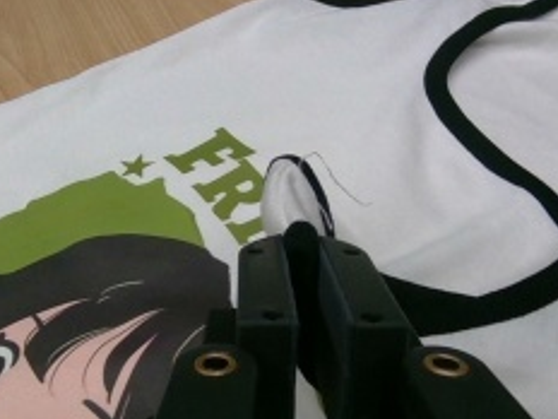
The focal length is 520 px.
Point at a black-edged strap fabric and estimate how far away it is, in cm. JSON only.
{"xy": [287, 193], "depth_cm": 17.7}
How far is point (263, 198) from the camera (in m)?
0.183
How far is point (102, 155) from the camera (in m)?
0.213
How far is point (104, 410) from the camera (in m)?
0.143
